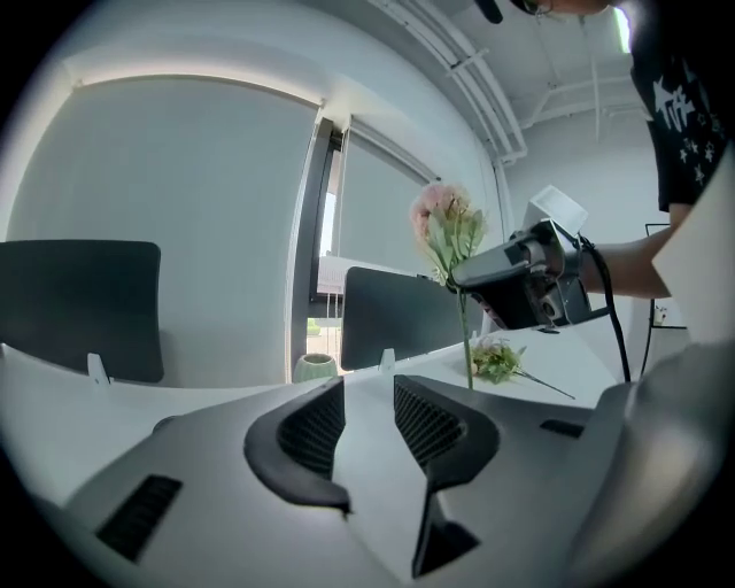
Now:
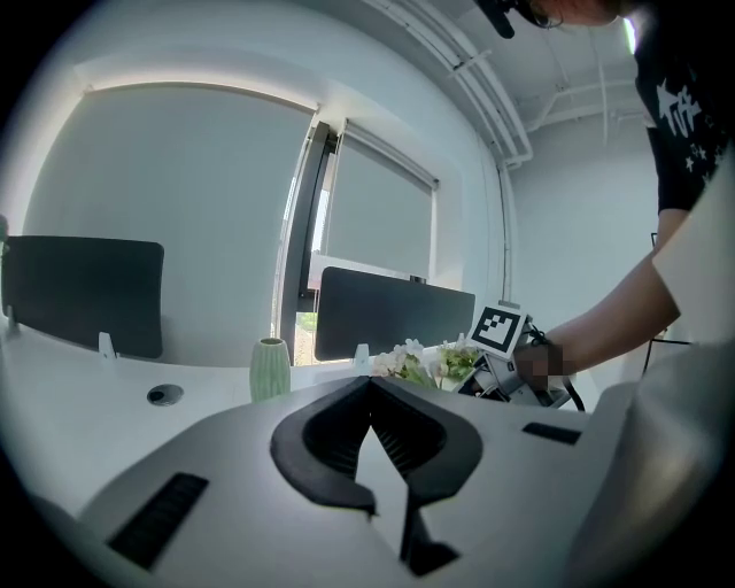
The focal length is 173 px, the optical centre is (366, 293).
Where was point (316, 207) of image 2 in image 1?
[323, 206]
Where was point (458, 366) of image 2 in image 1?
[488, 364]
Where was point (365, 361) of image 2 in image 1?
[392, 366]
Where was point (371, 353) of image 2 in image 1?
[397, 357]
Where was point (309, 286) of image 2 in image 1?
[319, 290]
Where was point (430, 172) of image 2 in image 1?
[432, 170]
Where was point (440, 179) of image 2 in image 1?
[442, 177]
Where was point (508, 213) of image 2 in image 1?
[504, 209]
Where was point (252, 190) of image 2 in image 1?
[257, 187]
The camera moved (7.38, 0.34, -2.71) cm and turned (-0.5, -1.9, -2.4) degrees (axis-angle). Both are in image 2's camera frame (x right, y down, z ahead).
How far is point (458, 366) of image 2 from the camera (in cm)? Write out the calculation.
Match in image 1: (488, 364)
Lens distortion: too large to triangulate
Depth ≈ 38.6 cm
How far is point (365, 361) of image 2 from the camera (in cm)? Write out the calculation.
Match in image 1: (392, 366)
Lens distortion: small
With the camera's turn undone = (392, 366) rotated by (0.5, 1.9, 2.4) degrees = (395, 366)
Disparity in x = 395 − 365 = 30 px
Pixels from centre = 395 − 366 = 29 px
Depth = (focal length × move right − pixels from centre × move ahead) ÷ disparity = (173 × 7.38 − 29 × (-2.71)) ÷ 30 = (1276.74 − (-78.59)) ÷ 30 = 1355.33 ÷ 30 = 45.2 cm
